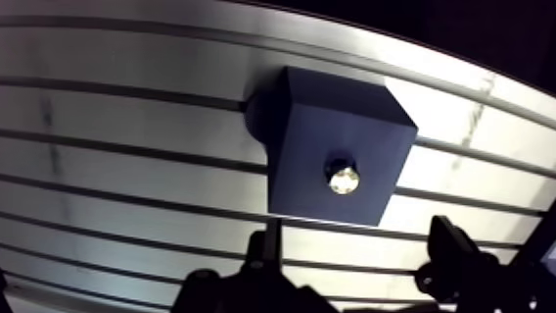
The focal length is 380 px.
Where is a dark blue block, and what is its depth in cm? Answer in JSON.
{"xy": [324, 118], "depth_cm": 19.9}
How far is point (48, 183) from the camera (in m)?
0.294
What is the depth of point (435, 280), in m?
0.371
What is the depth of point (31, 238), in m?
0.330
